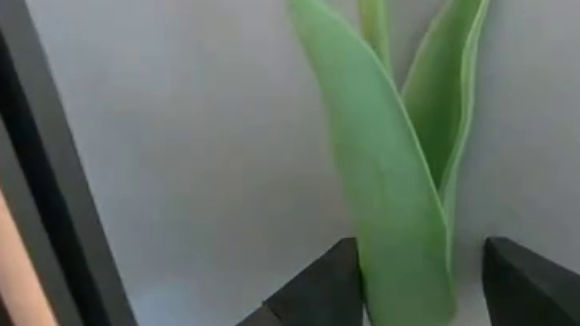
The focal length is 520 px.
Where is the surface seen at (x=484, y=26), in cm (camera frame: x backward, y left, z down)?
(-8.2, -3.2, -2.2)

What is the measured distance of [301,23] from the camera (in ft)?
0.278

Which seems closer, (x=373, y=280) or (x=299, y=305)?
(x=299, y=305)

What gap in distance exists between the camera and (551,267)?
0.082 metres

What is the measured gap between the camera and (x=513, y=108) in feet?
0.280

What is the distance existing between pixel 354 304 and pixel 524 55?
52 mm

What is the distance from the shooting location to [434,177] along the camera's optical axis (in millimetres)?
92

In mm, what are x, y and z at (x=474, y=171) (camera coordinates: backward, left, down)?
(-92, -34, 1)

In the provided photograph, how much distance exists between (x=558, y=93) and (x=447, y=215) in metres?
0.029

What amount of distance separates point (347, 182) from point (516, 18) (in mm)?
40

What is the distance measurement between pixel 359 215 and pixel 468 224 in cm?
2.1

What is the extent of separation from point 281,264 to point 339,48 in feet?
0.157

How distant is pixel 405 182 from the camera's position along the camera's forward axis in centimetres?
9.0

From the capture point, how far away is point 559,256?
0.093 m

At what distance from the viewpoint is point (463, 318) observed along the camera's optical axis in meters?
0.103

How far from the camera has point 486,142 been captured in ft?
0.293

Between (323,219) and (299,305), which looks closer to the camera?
(299,305)

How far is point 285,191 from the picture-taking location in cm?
10.3

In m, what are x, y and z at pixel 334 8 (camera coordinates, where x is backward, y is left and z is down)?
(-0.086, -0.008, -0.025)
